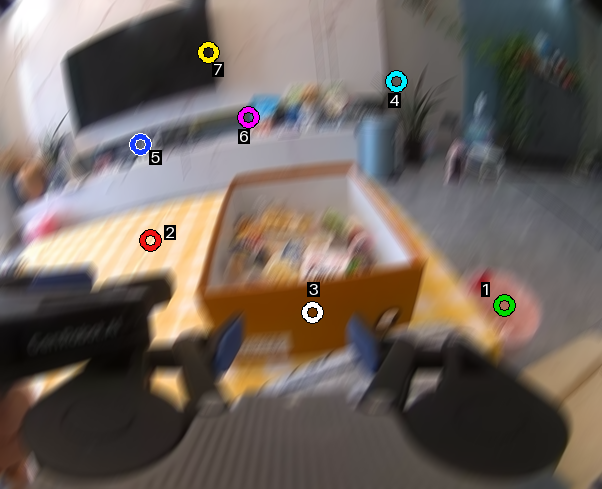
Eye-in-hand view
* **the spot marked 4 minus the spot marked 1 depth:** 119 centimeters.
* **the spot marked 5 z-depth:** 175 centimeters.
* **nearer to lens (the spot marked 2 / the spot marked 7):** The spot marked 2.
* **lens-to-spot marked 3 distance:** 25 centimeters.
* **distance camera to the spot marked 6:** 181 centimeters.
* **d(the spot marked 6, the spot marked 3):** 190 centimeters.
